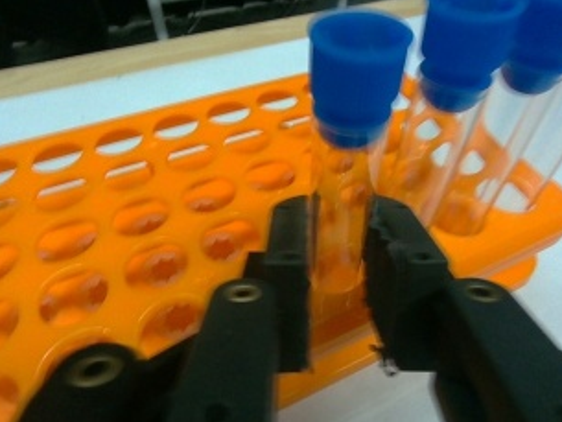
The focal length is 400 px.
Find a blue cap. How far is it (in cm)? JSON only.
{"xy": [472, 21], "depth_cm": 6.4}
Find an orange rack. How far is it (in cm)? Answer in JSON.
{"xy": [83, 227], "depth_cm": 12.6}
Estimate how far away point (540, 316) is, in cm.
15.6
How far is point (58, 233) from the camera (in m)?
0.124
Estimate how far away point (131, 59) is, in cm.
35.1
